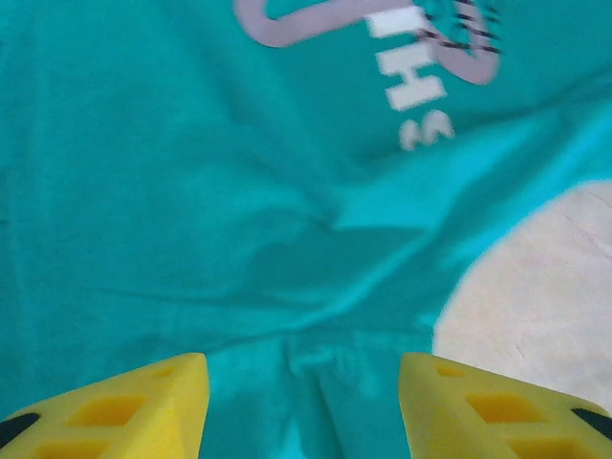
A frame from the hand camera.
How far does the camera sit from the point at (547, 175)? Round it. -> approx. 21 cm
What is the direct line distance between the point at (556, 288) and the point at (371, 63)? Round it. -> approx. 18 cm
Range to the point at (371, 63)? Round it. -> approx. 17 cm
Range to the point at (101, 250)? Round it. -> approx. 13 cm
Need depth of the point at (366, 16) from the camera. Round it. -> approx. 16 cm
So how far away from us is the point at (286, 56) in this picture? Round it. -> approx. 15 cm
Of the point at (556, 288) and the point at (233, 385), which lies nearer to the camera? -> the point at (233, 385)
